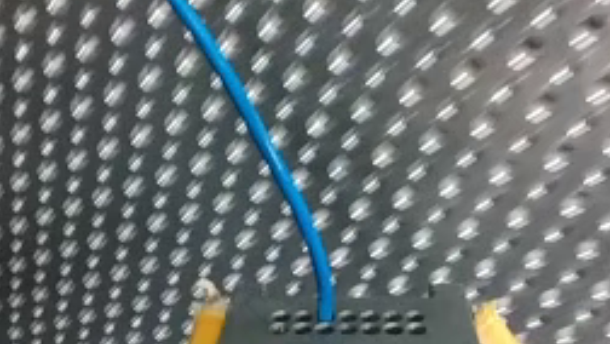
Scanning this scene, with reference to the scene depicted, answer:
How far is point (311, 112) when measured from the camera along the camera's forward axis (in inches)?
11.06

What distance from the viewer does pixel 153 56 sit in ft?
0.962

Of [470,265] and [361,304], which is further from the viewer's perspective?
[470,265]

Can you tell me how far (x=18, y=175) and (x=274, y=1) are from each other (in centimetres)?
17.2

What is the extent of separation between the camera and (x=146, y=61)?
0.971ft

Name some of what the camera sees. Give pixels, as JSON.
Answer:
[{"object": "blue cable", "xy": [267, 146]}]

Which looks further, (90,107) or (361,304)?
(90,107)

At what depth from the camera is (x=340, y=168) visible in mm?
290

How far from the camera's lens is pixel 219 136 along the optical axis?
30.2cm

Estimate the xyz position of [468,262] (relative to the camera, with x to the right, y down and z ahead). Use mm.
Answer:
(66, 37, 291)

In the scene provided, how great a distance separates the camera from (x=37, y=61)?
315 mm

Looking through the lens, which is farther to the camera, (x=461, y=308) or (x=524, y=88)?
(x=524, y=88)

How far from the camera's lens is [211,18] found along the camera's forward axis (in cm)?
27.5

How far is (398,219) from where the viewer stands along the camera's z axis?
293mm

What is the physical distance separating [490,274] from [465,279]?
1.0 cm

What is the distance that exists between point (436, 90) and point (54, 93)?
165 millimetres

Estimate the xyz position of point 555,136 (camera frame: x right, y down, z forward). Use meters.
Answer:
(0.087, -0.012, 0.252)

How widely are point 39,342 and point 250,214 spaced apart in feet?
0.611
